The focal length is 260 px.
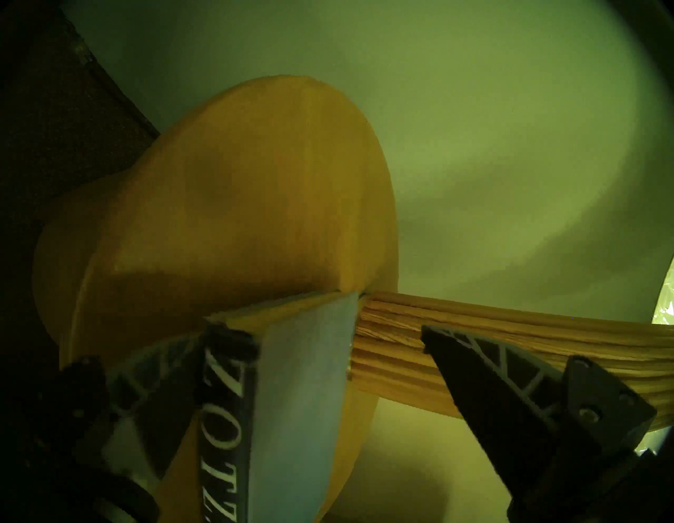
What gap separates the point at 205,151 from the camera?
4.26 inches

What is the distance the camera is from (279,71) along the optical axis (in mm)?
389

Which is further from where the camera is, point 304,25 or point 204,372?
point 304,25

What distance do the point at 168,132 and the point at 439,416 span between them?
3.617ft

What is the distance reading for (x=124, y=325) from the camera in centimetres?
8.3

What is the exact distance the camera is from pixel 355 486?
0.811 metres

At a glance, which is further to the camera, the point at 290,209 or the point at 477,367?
the point at 290,209

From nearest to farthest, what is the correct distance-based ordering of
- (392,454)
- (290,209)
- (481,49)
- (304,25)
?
(290,209), (481,49), (304,25), (392,454)

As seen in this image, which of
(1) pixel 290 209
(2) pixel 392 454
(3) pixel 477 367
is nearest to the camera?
(3) pixel 477 367

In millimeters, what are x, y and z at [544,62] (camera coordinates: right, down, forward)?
(270, -254, 250)

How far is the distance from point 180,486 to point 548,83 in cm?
53.3

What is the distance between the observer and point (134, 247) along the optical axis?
0.085 meters

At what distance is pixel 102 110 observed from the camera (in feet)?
1.543

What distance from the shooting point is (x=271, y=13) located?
0.303 m

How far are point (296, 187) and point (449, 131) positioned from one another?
0.350m

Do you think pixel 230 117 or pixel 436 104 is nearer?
pixel 230 117

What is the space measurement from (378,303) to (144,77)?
2.174ft

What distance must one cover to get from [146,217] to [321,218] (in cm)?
13.1

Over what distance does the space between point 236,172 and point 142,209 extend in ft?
0.166

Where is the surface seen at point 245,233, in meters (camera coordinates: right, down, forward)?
(-0.047, -0.014, 0.134)

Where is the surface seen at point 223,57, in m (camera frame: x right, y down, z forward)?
(-0.193, -0.350, 0.386)

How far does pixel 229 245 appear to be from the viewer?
0.125 meters

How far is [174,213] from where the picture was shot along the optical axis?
0.323 ft
